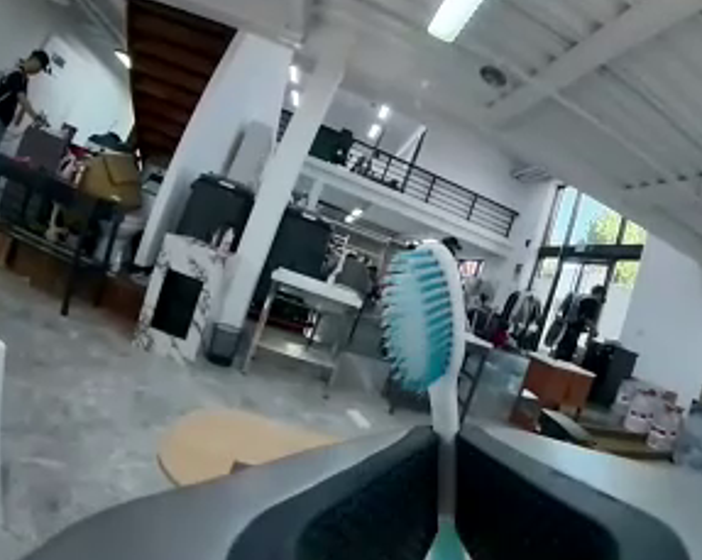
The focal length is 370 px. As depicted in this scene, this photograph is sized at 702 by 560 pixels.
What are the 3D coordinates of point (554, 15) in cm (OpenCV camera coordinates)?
(116.9, -162.7, 168.0)

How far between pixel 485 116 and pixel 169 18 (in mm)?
3408

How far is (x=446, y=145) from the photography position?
535.6 centimetres

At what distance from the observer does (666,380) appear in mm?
3707

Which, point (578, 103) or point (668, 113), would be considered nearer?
point (668, 113)

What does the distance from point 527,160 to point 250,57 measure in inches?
117.64

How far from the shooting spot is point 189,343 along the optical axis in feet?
8.224

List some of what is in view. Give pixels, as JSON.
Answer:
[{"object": "toothbrush", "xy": [441, 473]}]

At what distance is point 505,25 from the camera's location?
6.496 ft

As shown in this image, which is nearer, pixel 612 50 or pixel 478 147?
pixel 612 50

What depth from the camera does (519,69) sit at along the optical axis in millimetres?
2348

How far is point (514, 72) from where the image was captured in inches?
90.14

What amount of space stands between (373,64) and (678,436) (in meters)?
5.179

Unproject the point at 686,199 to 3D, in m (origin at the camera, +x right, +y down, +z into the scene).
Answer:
(3.371, -0.779, 2.713)

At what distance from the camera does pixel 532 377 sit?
3.438m

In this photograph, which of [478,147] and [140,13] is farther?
[478,147]

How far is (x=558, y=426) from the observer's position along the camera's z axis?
1.432ft

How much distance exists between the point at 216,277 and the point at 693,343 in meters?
5.384
